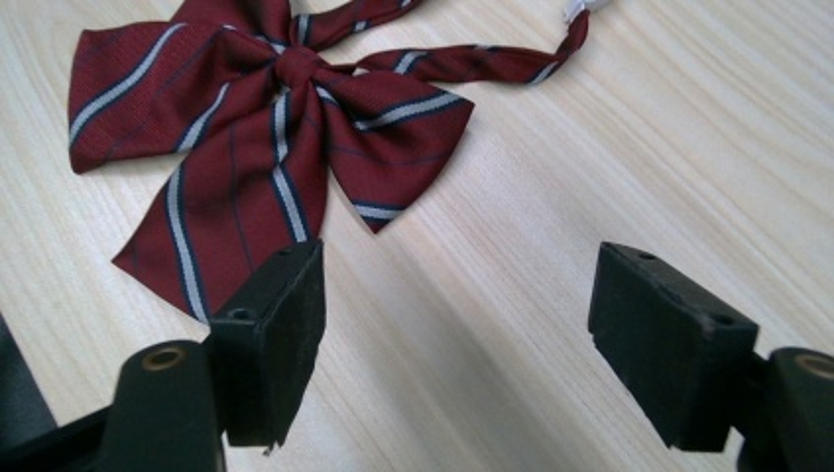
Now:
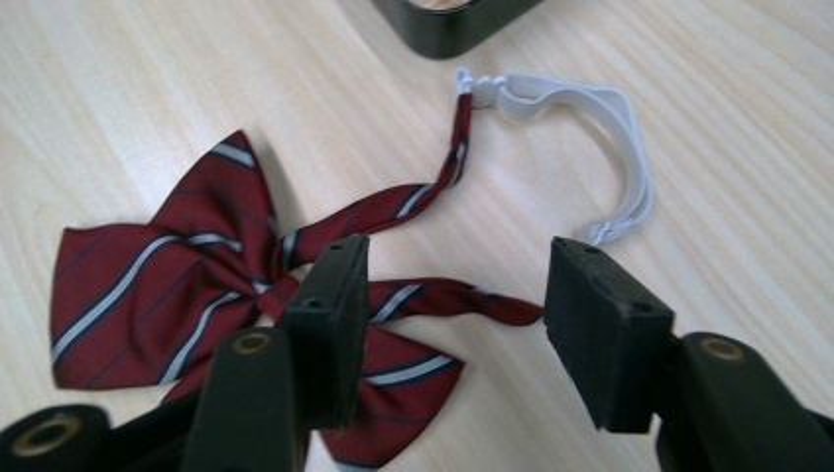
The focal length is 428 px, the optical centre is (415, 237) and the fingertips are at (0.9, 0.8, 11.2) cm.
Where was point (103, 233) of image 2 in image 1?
[122, 31]
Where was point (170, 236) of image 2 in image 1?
[190, 23]
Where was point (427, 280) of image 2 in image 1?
[432, 50]
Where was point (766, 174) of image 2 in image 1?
out of view
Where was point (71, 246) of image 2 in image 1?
[89, 44]
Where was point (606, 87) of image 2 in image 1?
out of view
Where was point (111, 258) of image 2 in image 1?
[131, 46]
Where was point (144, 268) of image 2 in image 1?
[166, 48]
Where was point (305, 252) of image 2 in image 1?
[317, 34]
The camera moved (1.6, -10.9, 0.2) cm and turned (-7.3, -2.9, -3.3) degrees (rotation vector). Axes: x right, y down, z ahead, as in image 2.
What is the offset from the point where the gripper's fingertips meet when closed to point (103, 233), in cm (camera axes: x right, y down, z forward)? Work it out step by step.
Same point in image 1: (122, 31)
Lens distortion: small
With the camera's turn undone = (122, 31) rotated by (7.3, 2.9, 3.3) degrees = (147, -50)
Shift in y = -50 − 233 = -283 px
Pixels from centre = -50 − 237 = -287 px
Depth = (focal length × move down − pixels from centre × move ahead) ÷ shift = (428 × (-10.9) − (-287) × 0.2) ÷ (-283) = (-4665.2 − (-57.4)) ÷ (-283) = -4607.8 ÷ (-283) = 16.3 cm
Right of the camera = (x − centre x) × depth ÷ focal length = (103 − 415) × 16.3 ÷ 428 = -11.9 cm
Down from the camera = (y − centre y) × depth ÷ focal length = (233 − 237) × 16.3 ÷ 428 = -0.2 cm
Offset = (right, down, depth) − fingertips = (-11.9, -0.2, 16.3) − (0.9, 0.8, 11.2) = (-12.8, -1.0, 5.1) cm
Between the fingers? no
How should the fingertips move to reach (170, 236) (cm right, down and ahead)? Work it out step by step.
Same point in image 1: (190, 23)
Lens distortion: small
With the camera's turn undone = (190, 23) rotated by (7.3, 2.9, 3.3) degrees = (216, -57)
Shift in y = -57 − 236 = -293 px
Pixels from centre = -57 − 237 = -294 px
Depth = (focal length × move down − pixels from centre × move ahead) ÷ shift = (428 × (-10.9) − (-294) × 0.2) ÷ (-293) = (-4665.2 − (-58.8)) ÷ (-293) = -4606.4 ÷ (-293) = 15.7 cm
Right of the camera = (x − centre x) × depth ÷ focal length = (170 − 415) × 15.7 ÷ 428 = -9.0 cm
Down from the camera = (y − centre y) × depth ÷ focal length = (236 − 237) × 15.7 ÷ 428 = 0.0 cm
Offset = (right, down, depth) − fingertips = (-9.0, 0.0, 15.7) − (0.9, 0.8, 11.2) = (-9.9, -0.8, 4.5) cm
Between the fingers? no
